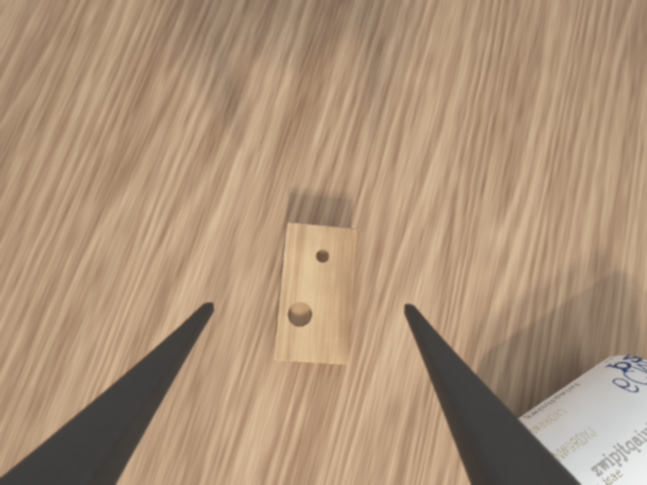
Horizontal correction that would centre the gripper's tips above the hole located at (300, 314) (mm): 8 millimeters
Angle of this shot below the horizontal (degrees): 80 deg
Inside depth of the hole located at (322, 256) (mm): 6 millimeters
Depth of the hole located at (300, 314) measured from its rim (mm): 6 millimeters
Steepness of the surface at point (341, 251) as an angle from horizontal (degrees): 0 deg
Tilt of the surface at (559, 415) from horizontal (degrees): 82 deg
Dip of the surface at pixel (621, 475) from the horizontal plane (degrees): 30 deg
